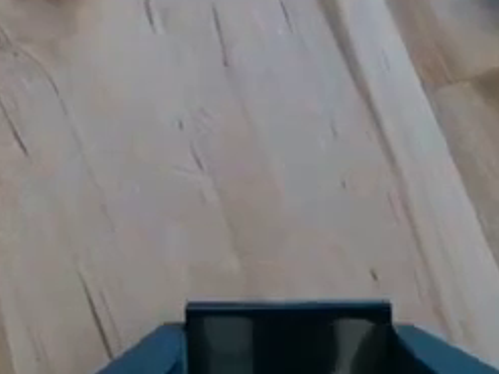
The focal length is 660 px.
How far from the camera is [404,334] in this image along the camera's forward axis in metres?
0.10

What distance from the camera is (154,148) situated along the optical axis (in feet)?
0.41

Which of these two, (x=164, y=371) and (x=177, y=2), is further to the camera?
(x=177, y=2)

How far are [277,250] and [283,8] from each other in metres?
0.05

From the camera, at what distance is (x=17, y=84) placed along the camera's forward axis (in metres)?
0.13

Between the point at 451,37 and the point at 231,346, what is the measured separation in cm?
7.3

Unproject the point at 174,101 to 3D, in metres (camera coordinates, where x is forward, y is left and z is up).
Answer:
(0.128, 0.015, 0.016)

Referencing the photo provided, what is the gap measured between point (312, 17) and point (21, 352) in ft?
0.28

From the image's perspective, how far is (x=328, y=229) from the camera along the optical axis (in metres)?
0.12

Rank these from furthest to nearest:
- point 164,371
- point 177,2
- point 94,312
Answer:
point 177,2 > point 94,312 > point 164,371

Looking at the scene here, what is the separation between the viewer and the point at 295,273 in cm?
11.6

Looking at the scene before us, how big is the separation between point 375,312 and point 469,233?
2.5cm

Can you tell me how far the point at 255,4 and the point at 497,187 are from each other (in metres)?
0.06

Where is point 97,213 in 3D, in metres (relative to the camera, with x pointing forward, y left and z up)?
(0.121, 0.028, -0.005)

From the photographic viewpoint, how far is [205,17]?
13.4 cm

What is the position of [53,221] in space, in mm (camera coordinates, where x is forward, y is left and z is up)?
(121, 36, -6)

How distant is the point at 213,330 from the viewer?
106mm

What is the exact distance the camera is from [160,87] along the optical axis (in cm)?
12.9

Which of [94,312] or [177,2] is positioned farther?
[177,2]

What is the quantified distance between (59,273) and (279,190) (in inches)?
1.69

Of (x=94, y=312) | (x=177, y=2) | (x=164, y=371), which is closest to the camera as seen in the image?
(x=164, y=371)

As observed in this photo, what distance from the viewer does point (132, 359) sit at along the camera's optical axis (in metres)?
0.09

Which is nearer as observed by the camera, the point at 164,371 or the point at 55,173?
the point at 164,371
